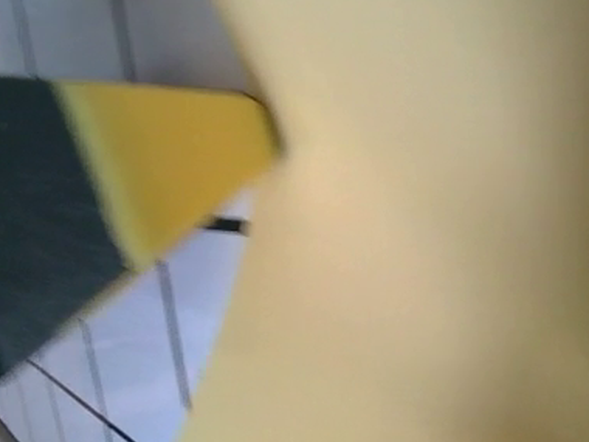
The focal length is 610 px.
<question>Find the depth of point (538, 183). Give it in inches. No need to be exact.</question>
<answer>Maybe 3 inches.</answer>
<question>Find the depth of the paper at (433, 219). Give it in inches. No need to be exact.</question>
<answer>Maybe 4 inches.</answer>
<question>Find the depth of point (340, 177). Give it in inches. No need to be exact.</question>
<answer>Maybe 5 inches.</answer>
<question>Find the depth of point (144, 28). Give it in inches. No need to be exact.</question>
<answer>Maybe 7 inches.</answer>
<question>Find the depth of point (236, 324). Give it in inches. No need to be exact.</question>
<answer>Maybe 7 inches.</answer>
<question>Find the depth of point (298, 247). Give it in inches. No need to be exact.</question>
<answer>Maybe 5 inches.</answer>
